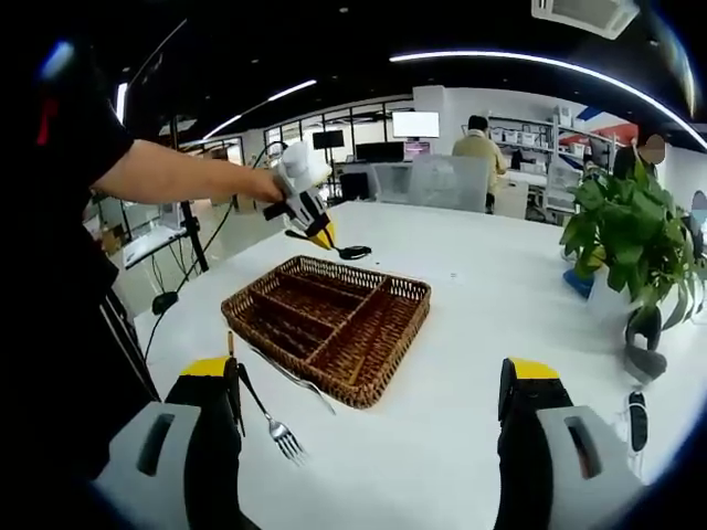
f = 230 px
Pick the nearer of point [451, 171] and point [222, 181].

point [222, 181]

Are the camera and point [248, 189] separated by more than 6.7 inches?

Yes

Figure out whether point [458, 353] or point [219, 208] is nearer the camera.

point [458, 353]

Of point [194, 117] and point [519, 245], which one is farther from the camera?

point [194, 117]

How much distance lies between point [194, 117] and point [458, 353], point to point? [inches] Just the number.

253.2

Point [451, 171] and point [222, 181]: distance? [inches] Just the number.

44.9

